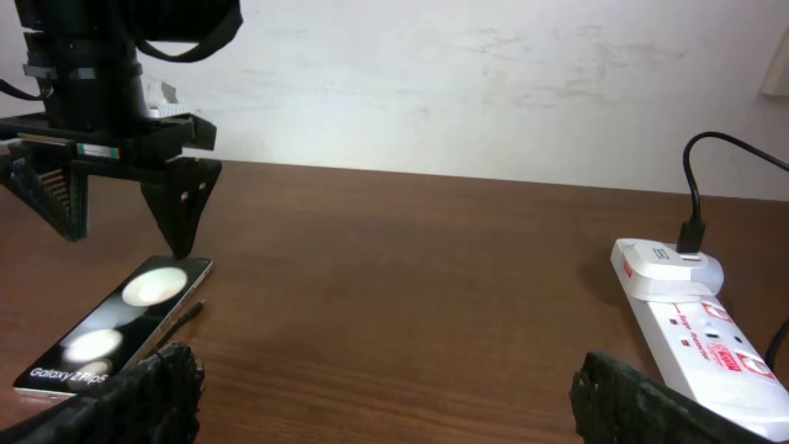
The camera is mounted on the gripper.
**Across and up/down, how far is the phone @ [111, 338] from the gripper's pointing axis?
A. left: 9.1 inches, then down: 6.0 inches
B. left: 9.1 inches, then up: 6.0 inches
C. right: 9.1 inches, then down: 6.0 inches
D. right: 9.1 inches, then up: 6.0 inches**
A.

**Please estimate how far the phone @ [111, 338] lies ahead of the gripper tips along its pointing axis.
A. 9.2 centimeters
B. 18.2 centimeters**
B.

